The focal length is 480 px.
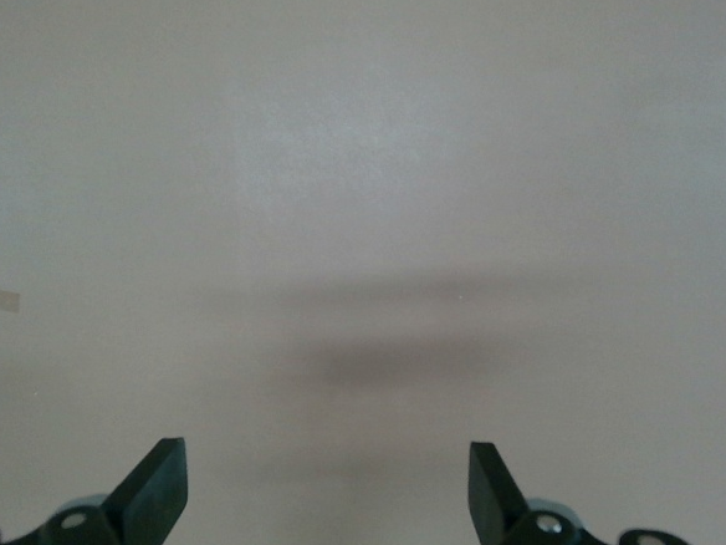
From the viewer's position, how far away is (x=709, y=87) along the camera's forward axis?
51.9cm

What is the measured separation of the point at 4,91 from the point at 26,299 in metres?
0.234

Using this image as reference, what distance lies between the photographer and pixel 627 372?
1.830 ft

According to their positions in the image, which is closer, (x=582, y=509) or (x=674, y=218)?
(x=674, y=218)

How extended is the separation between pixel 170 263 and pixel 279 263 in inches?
4.92

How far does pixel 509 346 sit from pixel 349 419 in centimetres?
20.6

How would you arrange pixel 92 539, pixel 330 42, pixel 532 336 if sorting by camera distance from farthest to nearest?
1. pixel 532 336
2. pixel 330 42
3. pixel 92 539

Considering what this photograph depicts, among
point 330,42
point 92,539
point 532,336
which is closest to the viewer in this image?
point 92,539

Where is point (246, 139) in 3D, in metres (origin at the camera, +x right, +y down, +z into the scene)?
(-0.129, -0.146, 0.533)

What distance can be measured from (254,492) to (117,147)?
0.435 m

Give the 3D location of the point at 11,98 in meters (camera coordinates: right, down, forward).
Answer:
(-0.390, -0.192, 0.531)

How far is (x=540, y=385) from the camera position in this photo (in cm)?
56.1

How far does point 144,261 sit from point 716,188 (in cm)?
65.1

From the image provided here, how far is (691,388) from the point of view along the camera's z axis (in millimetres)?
558

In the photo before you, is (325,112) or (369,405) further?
(369,405)

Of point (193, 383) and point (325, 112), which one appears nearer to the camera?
point (325, 112)

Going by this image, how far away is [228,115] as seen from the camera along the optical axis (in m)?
0.530

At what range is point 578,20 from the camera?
1.683ft

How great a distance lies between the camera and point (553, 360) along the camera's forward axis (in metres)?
0.558

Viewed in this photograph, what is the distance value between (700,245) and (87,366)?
725 millimetres

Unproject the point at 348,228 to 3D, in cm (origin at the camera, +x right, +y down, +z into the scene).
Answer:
(-1.6, -4.9, 54.3)

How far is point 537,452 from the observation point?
571 mm

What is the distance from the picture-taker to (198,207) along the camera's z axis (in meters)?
0.543
